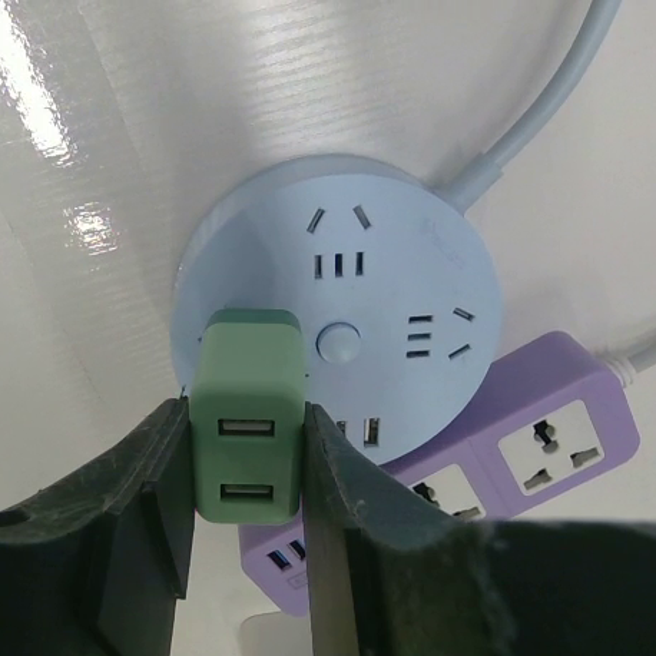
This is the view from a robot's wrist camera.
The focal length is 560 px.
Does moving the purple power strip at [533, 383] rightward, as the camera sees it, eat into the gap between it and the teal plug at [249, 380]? no
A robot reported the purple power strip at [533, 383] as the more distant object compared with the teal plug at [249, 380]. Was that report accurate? yes
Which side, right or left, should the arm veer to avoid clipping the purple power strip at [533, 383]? left
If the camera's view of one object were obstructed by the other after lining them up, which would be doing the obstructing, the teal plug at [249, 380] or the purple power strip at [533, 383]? the teal plug
